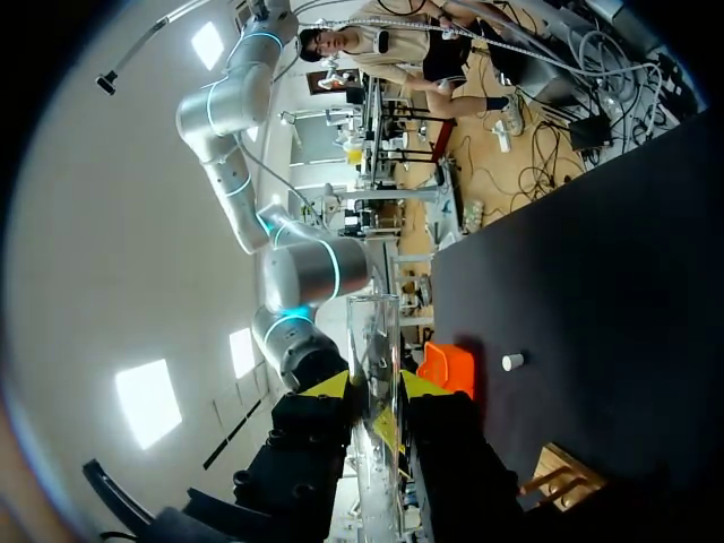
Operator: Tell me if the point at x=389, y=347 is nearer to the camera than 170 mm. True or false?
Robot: True
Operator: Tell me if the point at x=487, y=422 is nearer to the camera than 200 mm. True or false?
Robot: False
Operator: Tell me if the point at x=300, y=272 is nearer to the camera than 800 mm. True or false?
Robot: True
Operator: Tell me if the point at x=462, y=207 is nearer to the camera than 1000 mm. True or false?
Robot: False
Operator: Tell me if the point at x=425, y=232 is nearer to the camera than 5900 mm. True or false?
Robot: True
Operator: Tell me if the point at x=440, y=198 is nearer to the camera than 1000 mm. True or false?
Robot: False
